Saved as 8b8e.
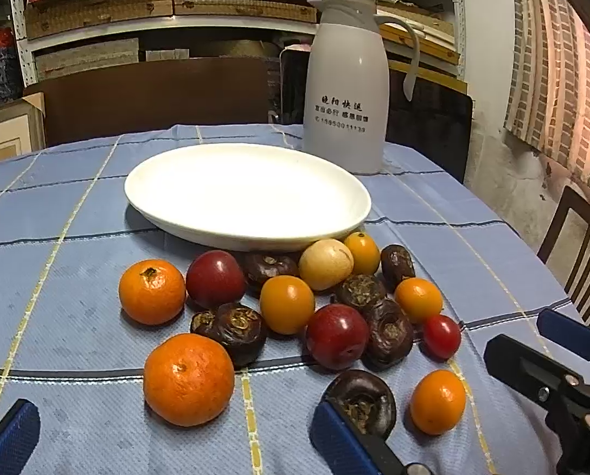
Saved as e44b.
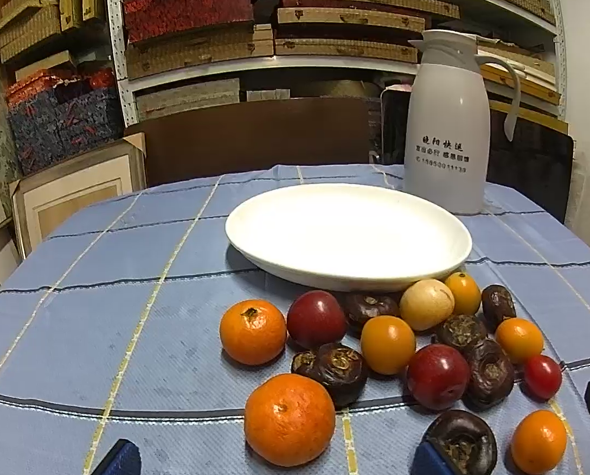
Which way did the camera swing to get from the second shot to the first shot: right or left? Right.
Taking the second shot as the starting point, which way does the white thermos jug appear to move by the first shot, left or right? Left.
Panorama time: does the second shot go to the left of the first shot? Yes.
